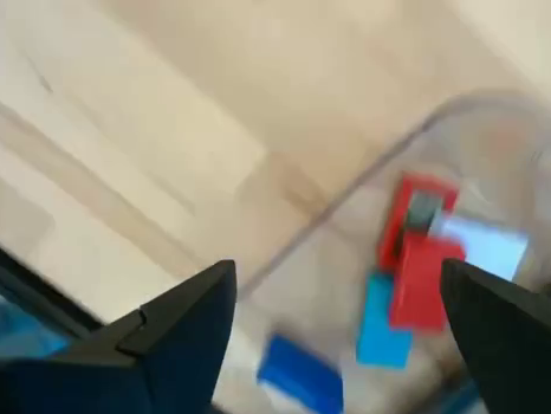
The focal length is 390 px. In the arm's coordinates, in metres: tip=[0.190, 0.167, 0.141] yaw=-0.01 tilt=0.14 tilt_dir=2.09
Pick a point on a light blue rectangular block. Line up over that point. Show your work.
Light blue rectangular block: at (383, 347)
Where the gripper would land: (339, 183)
Gap right in the picture ≈ 0.032 m
Gap up in the picture ≈ -0.111 m
Picture right, in the arm's axes = (cos(yaw), sin(yaw)) = (cos(-0.01), sin(-0.01)) = (1.000, -0.010)
Picture up, in the arm's axes = (-sin(yaw), cos(yaw)) = (0.010, 1.000)
Move = gap right × picture right + gap up × picture up = 0.032 × (1.000, -0.010) + (-0.111) × (0.010, 1.000) = (0.031, -0.111) m
Goal = tip + move = (0.190, 0.167) + (0.031, -0.111) = (0.221, 0.056) m
Length of the move = √(0.031² + (-0.111)²) = 0.115 m
Lined up already (within 0.02 m)? 0.115 ≥ 0.02, so no
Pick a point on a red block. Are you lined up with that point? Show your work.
Red block: at (417, 309)
Where the gripper would land: (339, 183)
Gap right in the picture ≈ 0.050 m
Gap up in the picture ≈ -0.072 m
Picture right, in the arm's axes = (cos(yaw), sin(yaw)) = (cos(-0.01), sin(-0.01)) = (1.000, -0.010)
Picture up, in the arm's axes = (-sin(yaw), cos(yaw)) = (0.010, 1.000)
Move = gap right × picture right + gap up × picture up = 0.050 × (1.000, -0.010) + (-0.072) × (0.010, 1.000) = (0.049, -0.072) m
Goal = tip + move = (0.190, 0.167) + (0.049, -0.072) = (0.239, 0.095) m
Length of the move = √(0.049² + (-0.072)²) = 0.087 m
Lined up (within 0.02 m)? 0.087 ≥ 0.02, so no
